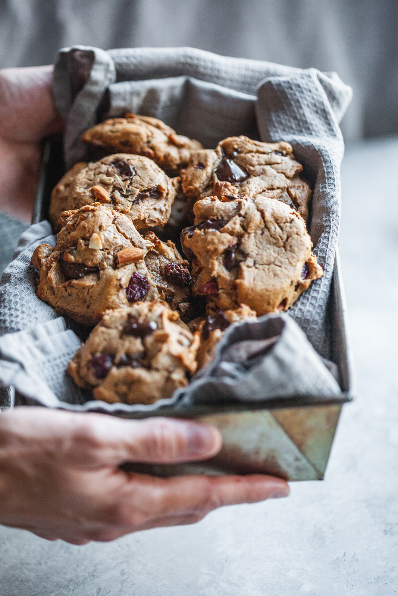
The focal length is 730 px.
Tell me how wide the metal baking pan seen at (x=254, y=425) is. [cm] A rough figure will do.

11 cm.

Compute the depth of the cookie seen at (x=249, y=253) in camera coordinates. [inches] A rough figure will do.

13 in.

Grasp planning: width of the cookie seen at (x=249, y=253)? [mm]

63 mm.

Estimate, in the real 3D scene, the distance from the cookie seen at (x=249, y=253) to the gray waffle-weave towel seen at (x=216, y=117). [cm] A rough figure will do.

14 cm.

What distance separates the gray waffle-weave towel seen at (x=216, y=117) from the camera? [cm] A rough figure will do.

43 cm.

